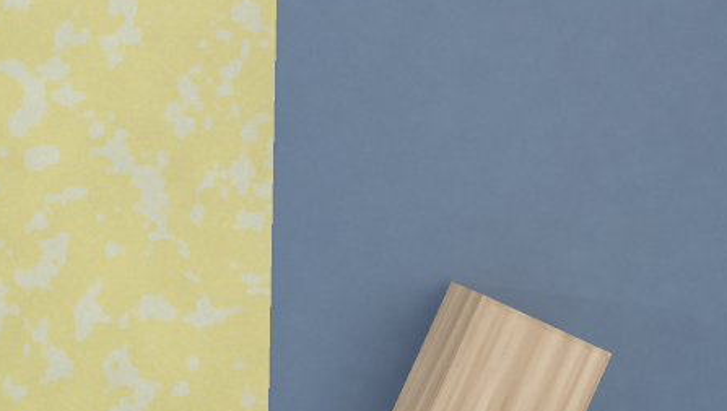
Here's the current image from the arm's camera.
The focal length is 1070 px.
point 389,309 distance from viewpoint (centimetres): 28.6
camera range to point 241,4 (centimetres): 27.7
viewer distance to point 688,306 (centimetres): 29.8
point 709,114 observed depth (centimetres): 29.8
